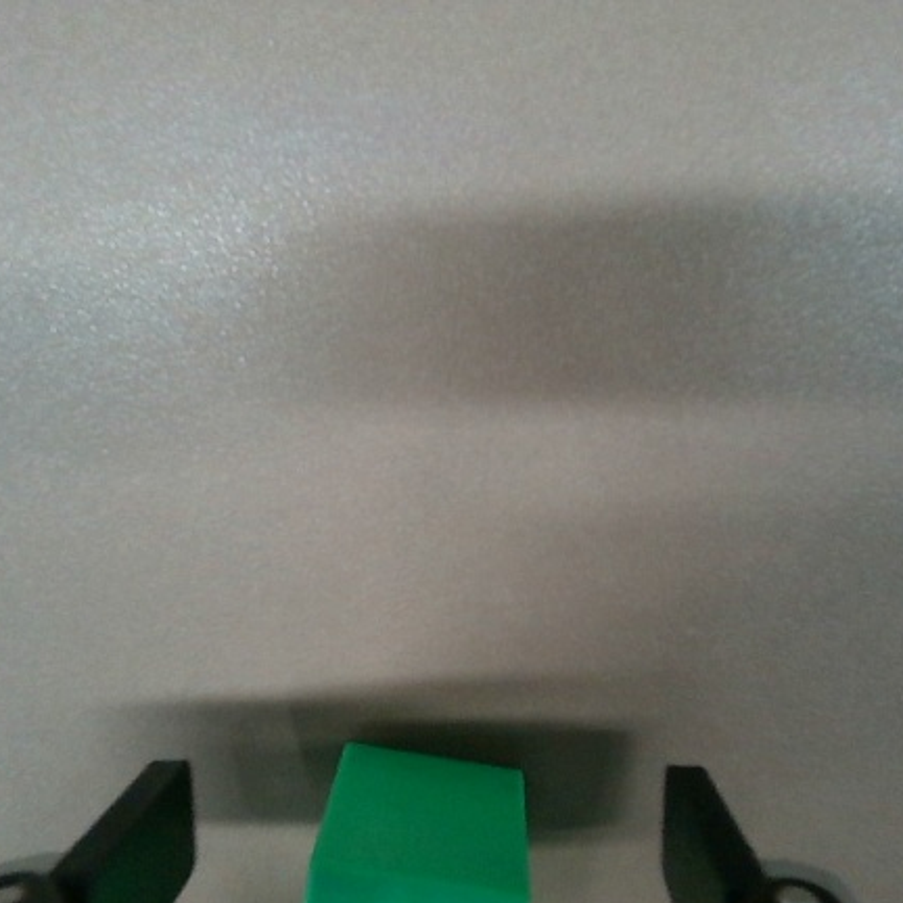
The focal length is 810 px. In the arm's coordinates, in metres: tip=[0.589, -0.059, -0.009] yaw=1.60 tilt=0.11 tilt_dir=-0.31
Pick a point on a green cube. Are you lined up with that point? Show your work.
Green cube: pixel (417, 874)
Going straight down, the gripper lands at: (430, 816)
Gap right in the picture ~ 0.001 m
Gap up in the picture ~ 0.013 m (as if seen from straight overhead; perspective puts the point's pixel below the landing spot)
Picture right, in the arm's axes = (cos(yaw), sin(yaw)) = (cos(1.60), sin(1.60)) = (-0.029, 1.000)
Picture up, in the arm's axes = (-sin(yaw), cos(yaw)) = (-1.000, -0.029)
Move = gap right * picture right + gap up * picture up = 0.001 * (-0.029, 1.000) + 0.013 * (-1.000, -0.029) = (-0.013, 0.001) m
Target = tip + move = (0.589, -0.059) + (-0.013, 0.001) = (0.576, -0.058) m
Distance to move = sqrt((-0.013)**2 + 0.001**2) = 0.013 m
Lined up (within 0.02 m)? 0.013 < 0.02, so yes
